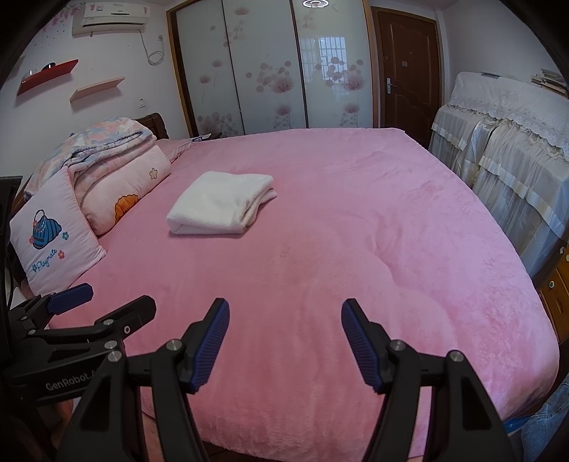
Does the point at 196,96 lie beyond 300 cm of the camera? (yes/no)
No
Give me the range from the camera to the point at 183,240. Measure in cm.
Roughly 56.5 cm.
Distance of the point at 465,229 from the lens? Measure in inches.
It's about 17.6 in away.
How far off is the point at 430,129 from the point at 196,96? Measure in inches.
Straight line: 115.8 in.
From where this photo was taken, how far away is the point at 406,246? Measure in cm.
Close to 44.4 cm.
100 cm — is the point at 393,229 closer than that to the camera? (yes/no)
Yes
